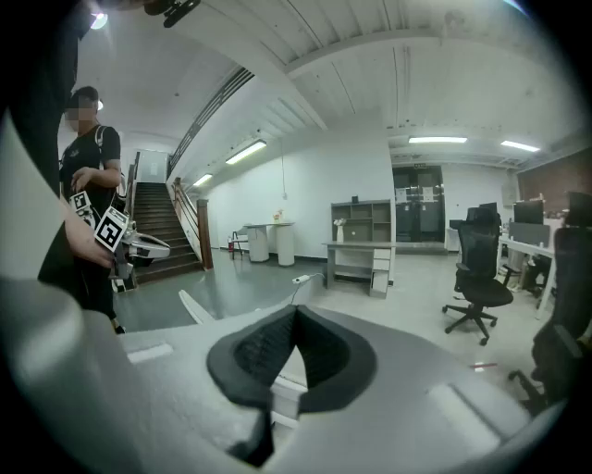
<question>Give me the depth of the point at (376, 155).
A) 1.87 m
B) 0.77 m
C) 1.20 m
D) 0.49 m</question>
<answer>A</answer>
<question>The point at (297, 158) is how far from the camera?
A) 1.47 m
B) 2.62 m</question>
<answer>B</answer>
<question>What is the depth value of the point at (226, 179)?
A) 12.24 m
B) 3.94 m
C) 5.75 m
D) 8.39 m</question>
<answer>B</answer>
<question>is the point at (229, 224) more distant from the lens than the point at (184, 252)
A) No
B) Yes</question>
<answer>B</answer>
<question>Estimate the distance between the camera and the point at (247, 305).
A) 0.70 m
B) 1.26 m</question>
<answer>B</answer>
<question>i need the depth for the point at (289, 173)
A) 1.34 m
B) 0.32 m
C) 0.65 m
D) 2.75 m</question>
<answer>D</answer>
